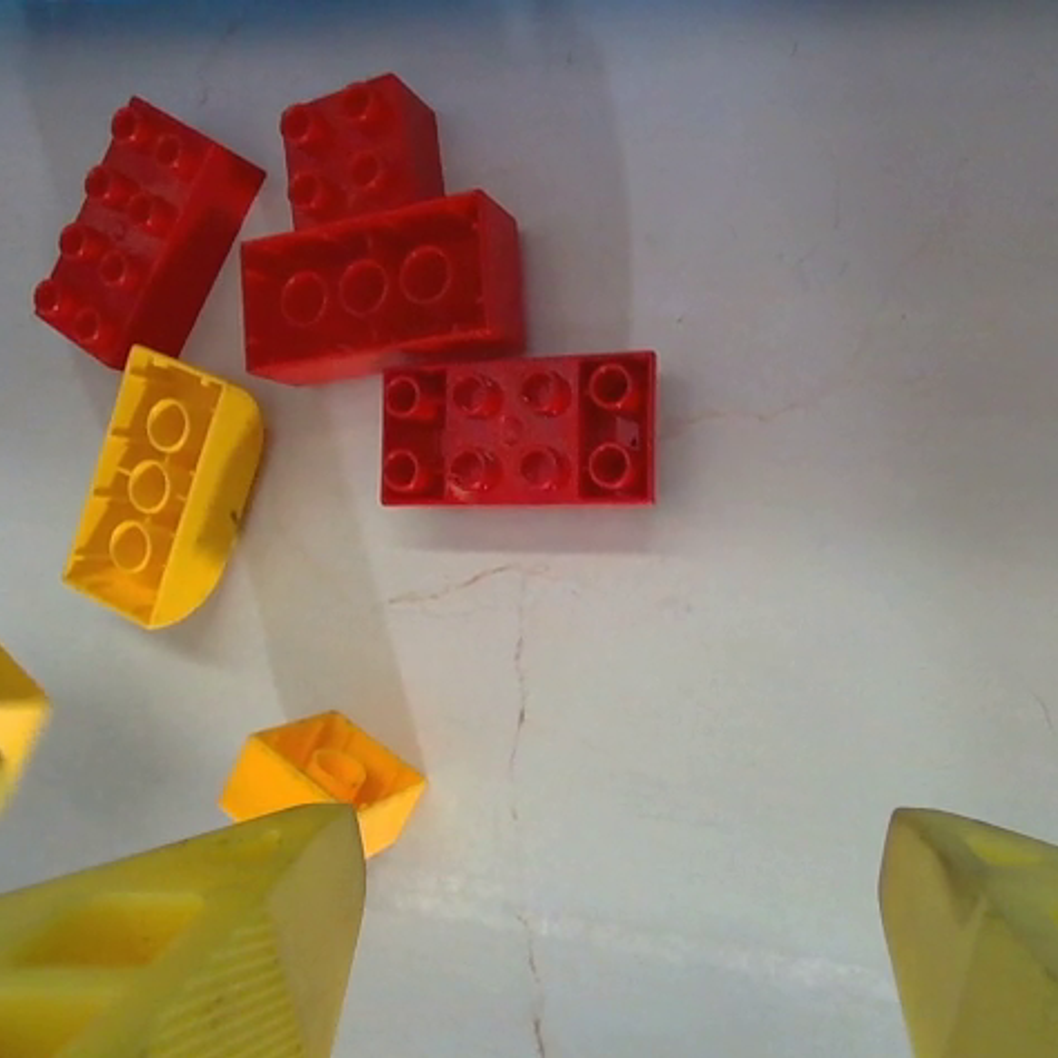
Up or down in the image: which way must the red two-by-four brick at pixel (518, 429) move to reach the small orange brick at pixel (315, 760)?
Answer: down
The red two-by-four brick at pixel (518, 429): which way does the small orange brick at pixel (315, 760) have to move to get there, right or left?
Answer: right
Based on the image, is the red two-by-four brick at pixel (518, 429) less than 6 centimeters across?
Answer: Yes.
